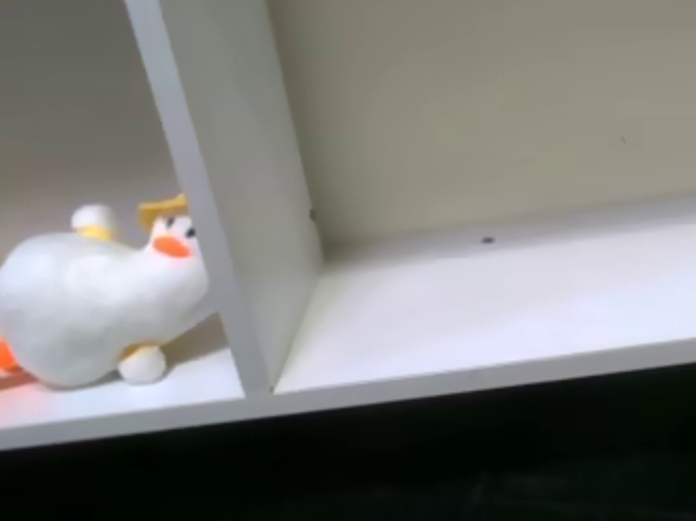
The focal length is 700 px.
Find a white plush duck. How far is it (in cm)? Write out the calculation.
Location: (101, 300)
Edges: (45, 235), (65, 385)
Size in the image = √((65 - 45)² + (385 - 235)²) = 151 px
Physical size ≈ 7.4 cm
Depth = focal length × physical size / size in the image = 700 × 7.4 / 151 = 34.3 cm
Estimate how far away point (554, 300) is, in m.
0.367
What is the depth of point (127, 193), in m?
0.438
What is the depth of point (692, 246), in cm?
40.2
